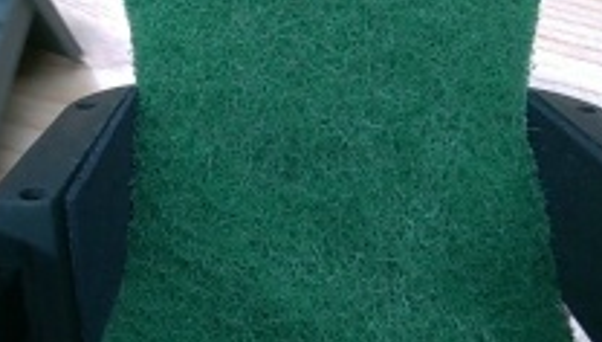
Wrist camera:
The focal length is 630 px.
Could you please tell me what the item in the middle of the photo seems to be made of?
It seems to be made of coarse, matted synthetic fibres, much like a scouring pad.
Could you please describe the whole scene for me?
A green, fibrous pad fills most of the view, with a dark gripper jaw on either side of it. Behind it is a pale surface with a light wood-like look, and part of a grey object shows in the top left corner.
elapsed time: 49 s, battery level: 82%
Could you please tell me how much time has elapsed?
The elapsed time is 49 seconds.
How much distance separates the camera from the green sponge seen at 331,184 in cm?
8.6 cm
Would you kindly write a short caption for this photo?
A rough green pad seen up close between the dark jaws of a gripper.
